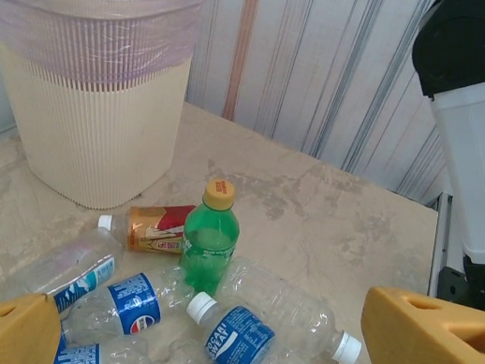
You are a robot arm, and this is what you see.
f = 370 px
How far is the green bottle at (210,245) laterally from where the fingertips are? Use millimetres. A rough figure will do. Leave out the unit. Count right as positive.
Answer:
4
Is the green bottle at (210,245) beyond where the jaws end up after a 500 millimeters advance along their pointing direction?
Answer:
No
